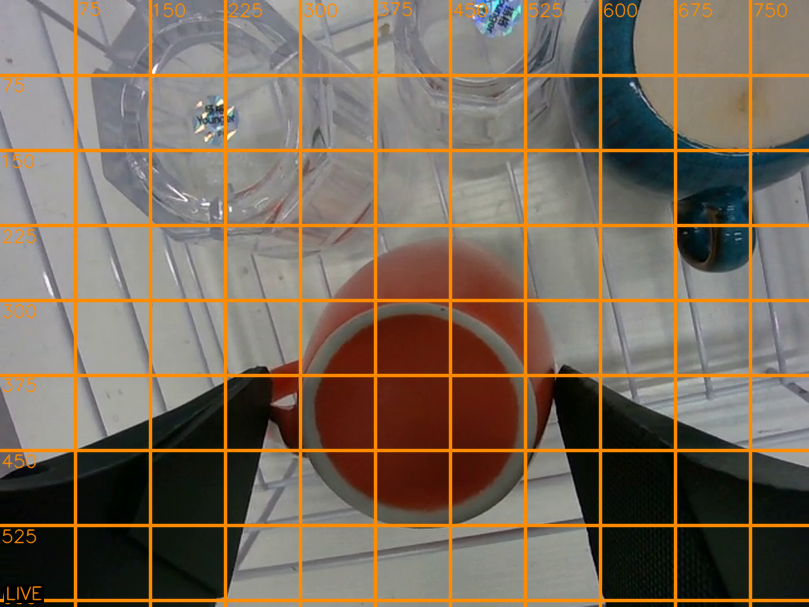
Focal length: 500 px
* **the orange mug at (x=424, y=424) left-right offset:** Right 0.4 cm.
